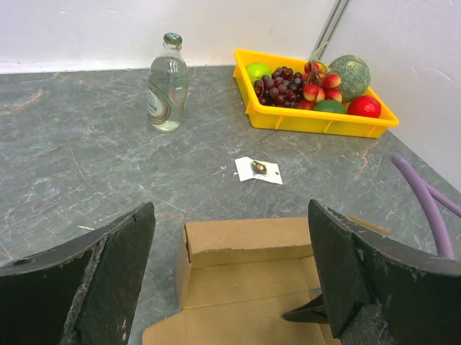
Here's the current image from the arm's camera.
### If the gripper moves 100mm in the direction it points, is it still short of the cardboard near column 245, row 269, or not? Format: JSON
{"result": false}

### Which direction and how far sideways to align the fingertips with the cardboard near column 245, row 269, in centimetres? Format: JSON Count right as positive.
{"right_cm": 1.7}

